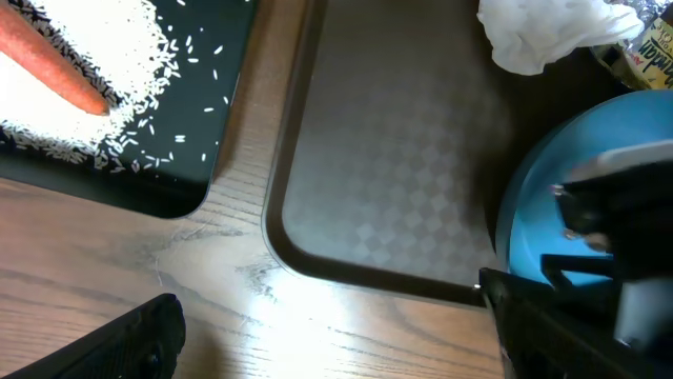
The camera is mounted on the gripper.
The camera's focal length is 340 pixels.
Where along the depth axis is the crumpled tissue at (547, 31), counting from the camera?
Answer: 24.2 cm
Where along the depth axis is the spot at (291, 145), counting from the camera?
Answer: 25.7 cm
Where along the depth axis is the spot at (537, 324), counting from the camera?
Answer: 7.5 cm
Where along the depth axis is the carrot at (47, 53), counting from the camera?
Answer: 21.4 cm
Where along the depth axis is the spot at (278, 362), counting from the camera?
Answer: 29.3 cm
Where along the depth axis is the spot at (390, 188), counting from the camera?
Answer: 27.1 cm
